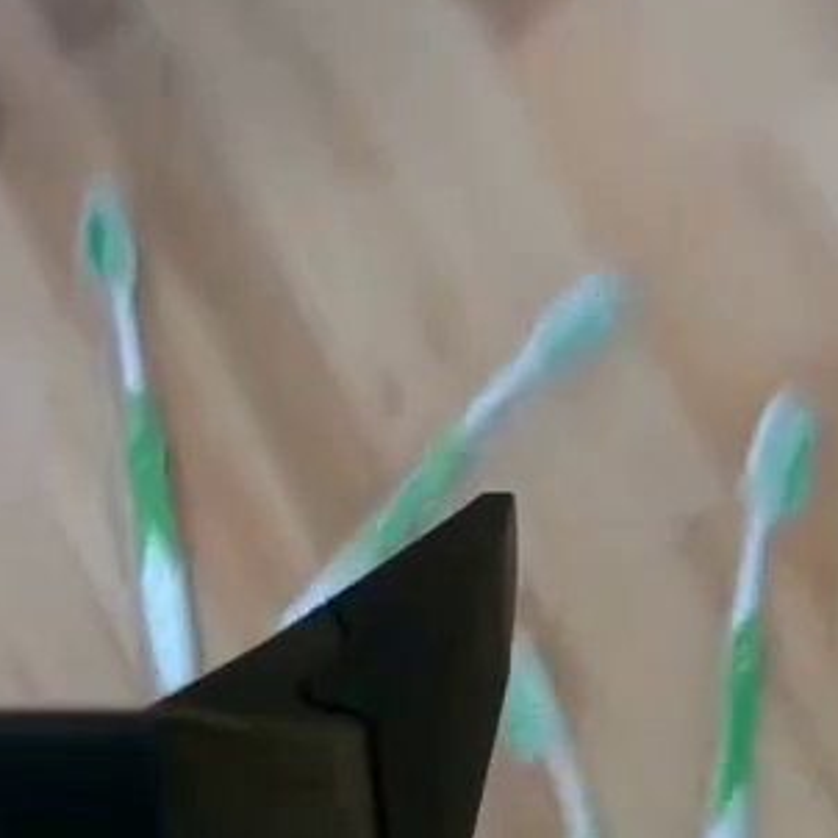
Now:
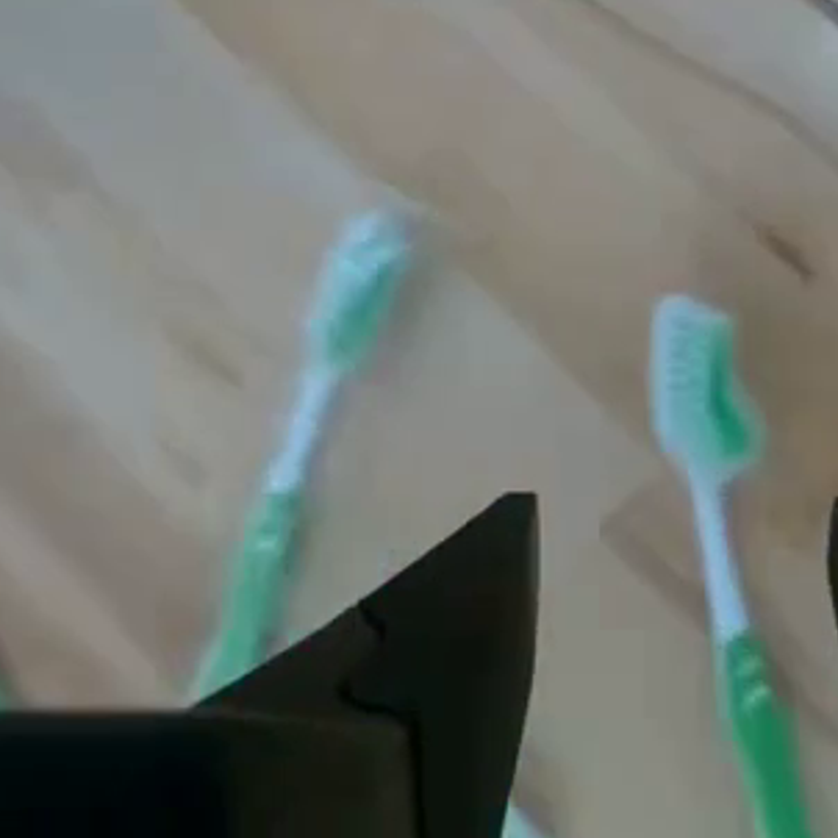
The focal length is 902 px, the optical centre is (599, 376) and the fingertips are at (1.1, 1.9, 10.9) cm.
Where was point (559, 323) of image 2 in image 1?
[694, 388]
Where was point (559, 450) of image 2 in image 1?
[658, 472]
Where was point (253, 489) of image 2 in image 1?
[434, 436]
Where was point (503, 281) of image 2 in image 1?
[667, 352]
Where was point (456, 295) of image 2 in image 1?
[627, 352]
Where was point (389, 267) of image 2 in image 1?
[595, 321]
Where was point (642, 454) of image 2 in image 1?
[716, 487]
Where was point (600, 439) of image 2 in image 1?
[691, 469]
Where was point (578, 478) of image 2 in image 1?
[669, 492]
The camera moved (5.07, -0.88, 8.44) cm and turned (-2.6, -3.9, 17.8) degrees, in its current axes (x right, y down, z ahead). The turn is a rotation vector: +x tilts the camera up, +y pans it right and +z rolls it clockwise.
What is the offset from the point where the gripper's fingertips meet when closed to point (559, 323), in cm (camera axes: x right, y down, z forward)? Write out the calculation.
Match in image 1: (694, 388)
Lens distortion: small
With the camera's turn undone = (694, 388) rotated by (2.6, 3.9, -17.8) degrees = (749, 308)
Disparity in x = 749 - 559 = 190 px
Pixels from centre = 749 - 599 = 150 px
Depth = (focal length · move right - pixels from centre · move ahead) / disparity = (902 · 5.07 - 150 · 8.44) / 190 = (4573.14 - 1266) / 190 = 3307.14 / 190 = 17.4 cm
Right of the camera = (x - centre x) · depth / focal length = (559 - 599) · 17.4 / 902 = -0.8 cm
Down from the camera = (y - centre y) · depth / focal length = (323 - 376) · 17.4 / 902 = -1.0 cm
From the fingertips = (right, down, depth) - fingertips = (-0.8, -1.0, 17.4) - (1.1, 1.9, 10.9) = (-1.9, -2.9, 6.5) cm
Would closing now pinch that exact spot? no
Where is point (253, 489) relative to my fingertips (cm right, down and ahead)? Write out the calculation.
Match in image 1: (434, 436)
Lens distortion: small
With the camera's turn undone = (434, 436) rotated by (2.6, 3.9, -17.8) degrees = (516, 433)
Disparity in x = 516 - 253 = 263 px
Pixels from centre = 516 - 599 = -83 px
Depth = (focal length · move right - pixels from centre · move ahead) / disparity = (902 · 5.07 - (-83) · 8.44) / 263 = (4573.14 - (-700.52)) / 263 = 5273.66 / 263 = 20.1 cm
Right of the camera = (x - centre x) · depth / focal length = (253 - 599) · 20.1 / 902 = -7.7 cm
Down from the camera = (y - centre y) · depth / focal length = (489 - 376) · 20.1 / 902 = 2.5 cm
From the fingertips = (right, down, depth) - fingertips = (-7.7, 2.5, 20.1) - (1.1, 1.9, 10.9) = (-8.8, 0.6, 9.2) cm
Would closing now pinch that exact spot? no
